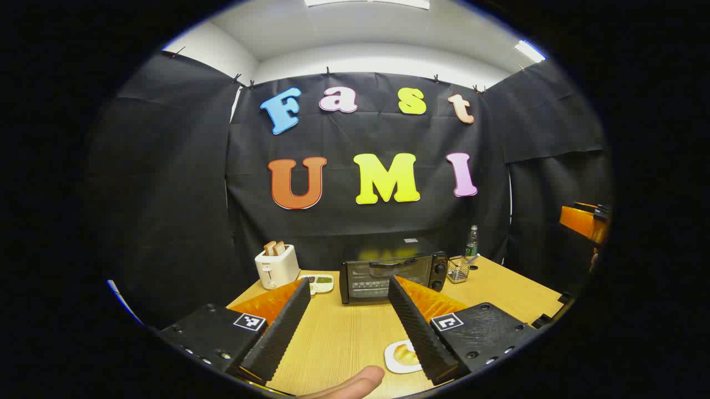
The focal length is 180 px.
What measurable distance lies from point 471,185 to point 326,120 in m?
0.892

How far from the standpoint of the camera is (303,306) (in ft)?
0.362

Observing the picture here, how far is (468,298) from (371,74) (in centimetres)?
139.0

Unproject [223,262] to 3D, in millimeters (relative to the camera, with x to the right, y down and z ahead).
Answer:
(-643, 335, 660)

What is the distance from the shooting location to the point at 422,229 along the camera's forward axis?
0.840m

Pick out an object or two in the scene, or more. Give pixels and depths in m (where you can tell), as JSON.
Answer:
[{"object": "white plate", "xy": [394, 366]}, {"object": "wire basket", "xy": [459, 269]}, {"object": "green bottle", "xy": [472, 241], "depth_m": 0.614}, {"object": "small dish", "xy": [320, 283], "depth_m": 0.589}, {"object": "black electric oven", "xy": [370, 284], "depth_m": 0.456}, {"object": "white toaster", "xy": [277, 266], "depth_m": 0.528}]

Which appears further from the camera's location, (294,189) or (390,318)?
(294,189)

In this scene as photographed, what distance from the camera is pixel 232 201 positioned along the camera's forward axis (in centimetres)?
78.0

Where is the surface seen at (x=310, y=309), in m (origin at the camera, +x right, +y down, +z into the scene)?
(-0.126, 0.363, 0.436)

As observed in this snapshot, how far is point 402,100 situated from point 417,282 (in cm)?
105.1

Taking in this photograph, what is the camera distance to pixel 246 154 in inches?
30.89

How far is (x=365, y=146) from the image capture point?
85.3 centimetres

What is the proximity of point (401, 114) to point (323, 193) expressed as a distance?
663mm

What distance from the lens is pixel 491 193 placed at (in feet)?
2.654

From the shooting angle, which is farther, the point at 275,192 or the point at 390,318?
the point at 275,192

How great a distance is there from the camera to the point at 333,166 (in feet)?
2.770

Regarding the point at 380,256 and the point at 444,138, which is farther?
the point at 444,138

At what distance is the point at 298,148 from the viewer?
0.838 metres
